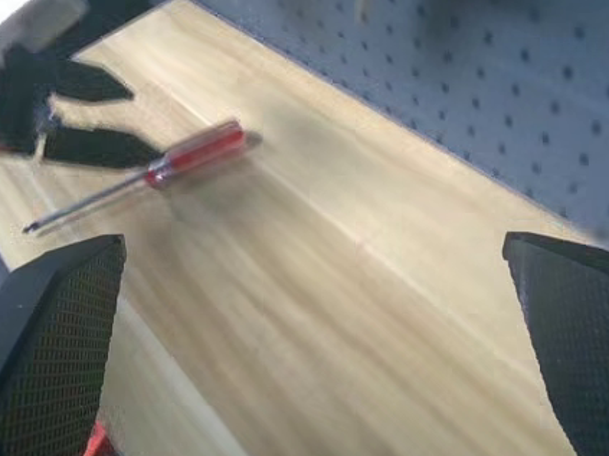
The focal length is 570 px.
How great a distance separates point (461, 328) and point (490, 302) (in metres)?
0.024

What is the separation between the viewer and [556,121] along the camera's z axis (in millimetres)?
322

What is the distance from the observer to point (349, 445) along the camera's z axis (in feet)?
1.003

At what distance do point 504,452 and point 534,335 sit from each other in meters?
0.227

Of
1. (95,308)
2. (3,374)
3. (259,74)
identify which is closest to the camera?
(3,374)

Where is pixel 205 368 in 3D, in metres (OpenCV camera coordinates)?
(-0.059, 0.083, 0.338)

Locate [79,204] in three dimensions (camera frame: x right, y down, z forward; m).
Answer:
(-0.172, -0.018, 0.423)

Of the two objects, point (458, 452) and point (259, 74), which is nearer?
point (458, 452)

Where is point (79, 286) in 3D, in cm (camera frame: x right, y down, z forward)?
(-3.3, 0.9, 8.1)

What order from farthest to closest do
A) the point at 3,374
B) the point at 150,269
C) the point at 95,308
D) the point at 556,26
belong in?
the point at 150,269 > the point at 556,26 > the point at 95,308 > the point at 3,374

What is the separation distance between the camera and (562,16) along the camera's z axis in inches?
10.97

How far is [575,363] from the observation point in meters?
0.087

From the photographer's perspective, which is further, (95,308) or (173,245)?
(173,245)

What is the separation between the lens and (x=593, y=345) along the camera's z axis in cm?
8.2

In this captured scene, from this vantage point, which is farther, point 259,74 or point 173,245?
point 259,74

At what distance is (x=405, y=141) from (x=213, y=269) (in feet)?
0.561

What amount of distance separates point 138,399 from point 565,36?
30.1cm

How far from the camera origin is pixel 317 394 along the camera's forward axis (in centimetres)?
32.2

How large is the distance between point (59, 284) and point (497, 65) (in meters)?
0.308

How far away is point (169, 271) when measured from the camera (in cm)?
38.2

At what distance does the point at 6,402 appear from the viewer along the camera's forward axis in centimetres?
5.9

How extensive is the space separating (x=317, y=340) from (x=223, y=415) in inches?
2.69

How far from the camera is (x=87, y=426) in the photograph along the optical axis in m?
0.082
